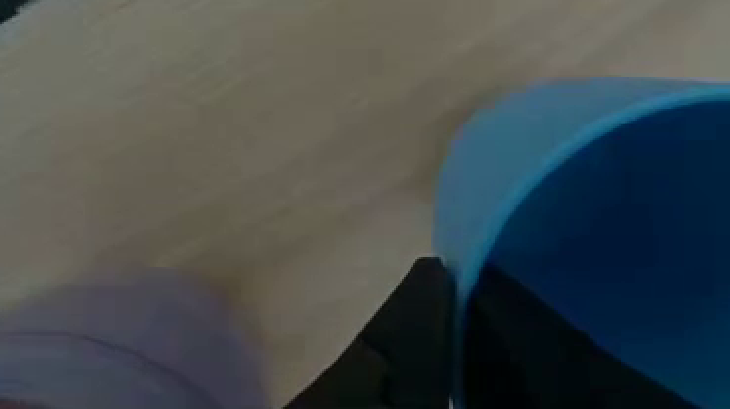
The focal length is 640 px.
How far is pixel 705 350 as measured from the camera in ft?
0.408

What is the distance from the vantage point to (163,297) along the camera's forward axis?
177mm

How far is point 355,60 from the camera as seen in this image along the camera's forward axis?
0.616 feet

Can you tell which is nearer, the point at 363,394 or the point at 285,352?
the point at 363,394

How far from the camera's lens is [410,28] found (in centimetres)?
18.5

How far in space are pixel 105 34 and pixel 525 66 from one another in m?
0.122

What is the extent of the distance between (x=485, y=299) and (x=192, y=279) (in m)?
0.136

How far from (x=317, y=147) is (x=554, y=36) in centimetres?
7.8

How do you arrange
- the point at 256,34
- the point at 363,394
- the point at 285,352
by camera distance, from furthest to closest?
the point at 285,352
the point at 256,34
the point at 363,394

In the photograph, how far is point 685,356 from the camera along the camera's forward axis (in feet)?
0.416

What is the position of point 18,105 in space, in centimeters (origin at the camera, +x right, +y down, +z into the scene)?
(-10.1, -2.9, 19.1)

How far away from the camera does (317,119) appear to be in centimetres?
19.2

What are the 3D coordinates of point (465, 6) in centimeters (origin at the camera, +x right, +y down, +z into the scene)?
(3.0, -5.8, 18.4)

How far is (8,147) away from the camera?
194 mm

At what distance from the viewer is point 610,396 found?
61 millimetres

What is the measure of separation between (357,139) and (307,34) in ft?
0.111

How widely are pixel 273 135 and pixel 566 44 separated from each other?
92mm

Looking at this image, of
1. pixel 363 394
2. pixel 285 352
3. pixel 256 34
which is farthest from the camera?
pixel 285 352

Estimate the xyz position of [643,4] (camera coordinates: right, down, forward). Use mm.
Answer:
(83, -59, 183)

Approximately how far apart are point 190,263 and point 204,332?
4.1cm

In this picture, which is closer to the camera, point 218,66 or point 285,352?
point 218,66

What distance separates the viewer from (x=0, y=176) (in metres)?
0.197

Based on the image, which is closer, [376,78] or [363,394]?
[363,394]
